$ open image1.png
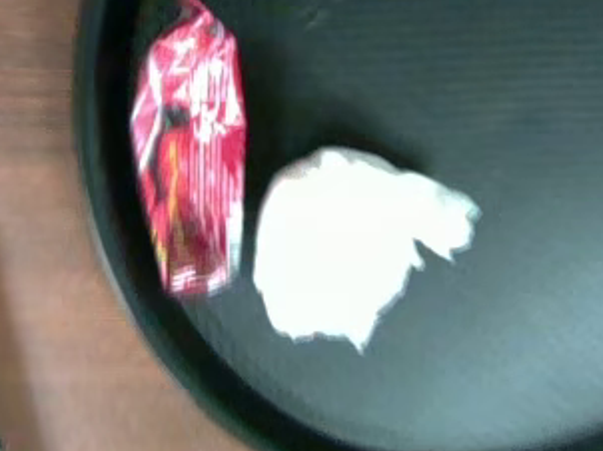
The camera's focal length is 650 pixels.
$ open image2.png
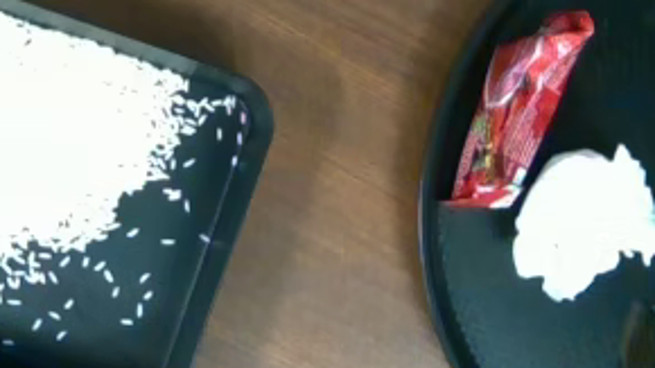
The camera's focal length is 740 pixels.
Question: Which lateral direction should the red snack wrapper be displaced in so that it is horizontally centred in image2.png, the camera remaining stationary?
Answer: left

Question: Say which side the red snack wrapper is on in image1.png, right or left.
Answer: left

